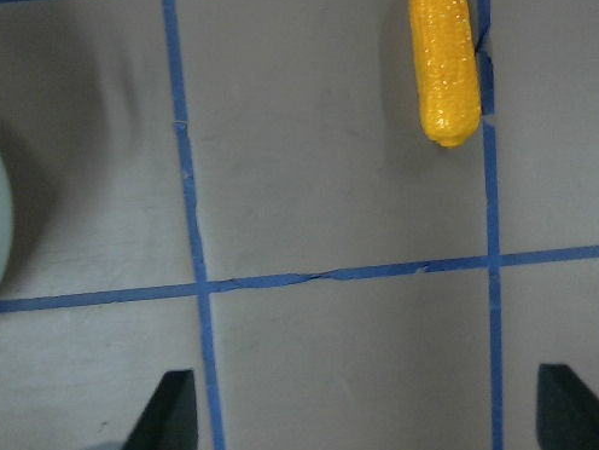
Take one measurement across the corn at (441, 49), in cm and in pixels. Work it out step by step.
Physical size ≈ 4.1 cm
Edges: (413, 52), (472, 46)
Size in pixels = √((472 − 413)² + (52 − 46)²) = 59 px
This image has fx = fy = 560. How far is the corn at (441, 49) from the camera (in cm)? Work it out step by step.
Depth = focal length × physical size / size in pixels = 560 × 4.1 / 59 = 38.9 cm
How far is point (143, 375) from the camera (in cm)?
45.7
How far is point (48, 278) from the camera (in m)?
0.442
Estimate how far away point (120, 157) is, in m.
0.430
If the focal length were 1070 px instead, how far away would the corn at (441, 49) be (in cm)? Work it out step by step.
Depth = focal length × physical size / size in pixels = 1070 × 4.1 / 59 = 74.4 cm
